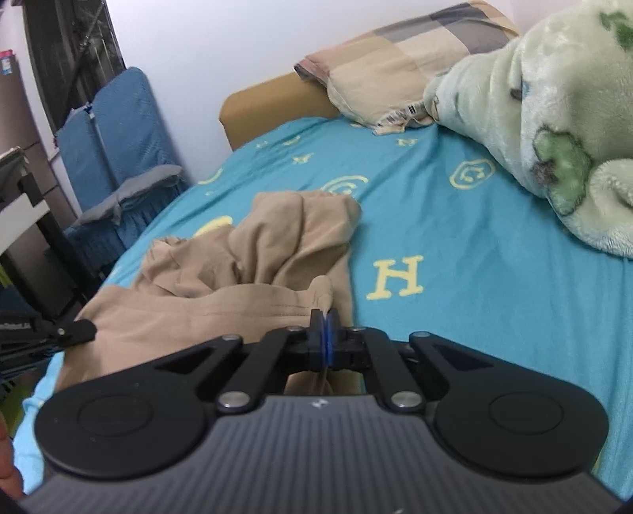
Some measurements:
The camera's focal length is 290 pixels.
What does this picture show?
A black gripper is holding a piece of tan cloth over a bed with a blue printed sheet, a checked pillow and a pale green fleecy blanket.

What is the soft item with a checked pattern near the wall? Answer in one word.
Pillow

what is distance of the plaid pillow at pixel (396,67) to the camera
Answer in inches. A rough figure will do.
23 inches

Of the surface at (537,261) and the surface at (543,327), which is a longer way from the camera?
the surface at (537,261)

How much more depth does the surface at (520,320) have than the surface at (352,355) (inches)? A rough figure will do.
3 inches

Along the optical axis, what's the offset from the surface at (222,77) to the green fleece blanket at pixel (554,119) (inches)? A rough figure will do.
-30 inches

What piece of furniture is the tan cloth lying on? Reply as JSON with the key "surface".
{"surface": "bed"}

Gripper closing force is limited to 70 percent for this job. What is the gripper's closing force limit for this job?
The closing force is limited to 70 percent.

